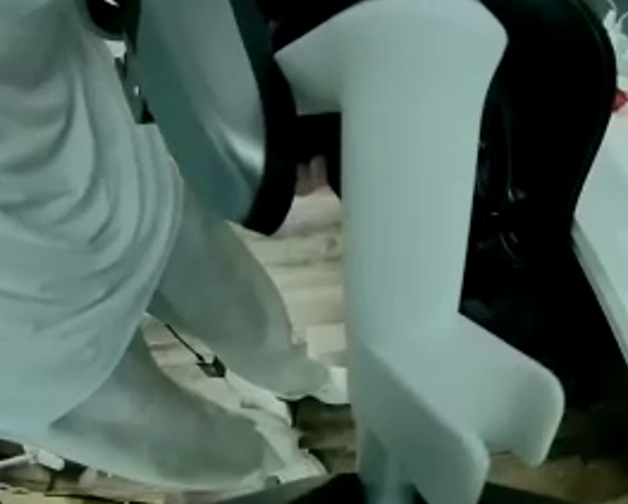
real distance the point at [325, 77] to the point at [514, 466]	108cm
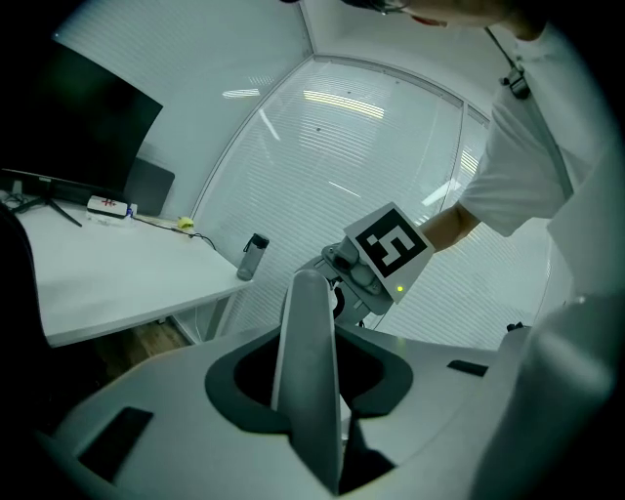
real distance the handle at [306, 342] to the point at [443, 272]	74cm
